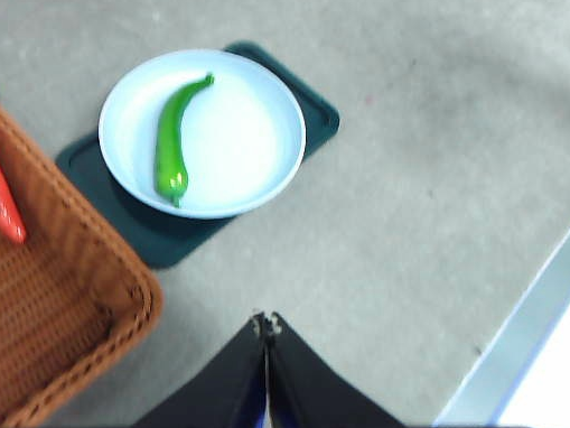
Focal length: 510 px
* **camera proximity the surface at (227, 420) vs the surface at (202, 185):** The surface at (227, 420)
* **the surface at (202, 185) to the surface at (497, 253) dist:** 0.299 m
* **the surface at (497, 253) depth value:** 0.510 m
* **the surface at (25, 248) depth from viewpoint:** 0.432 m
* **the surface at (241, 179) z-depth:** 0.510 m
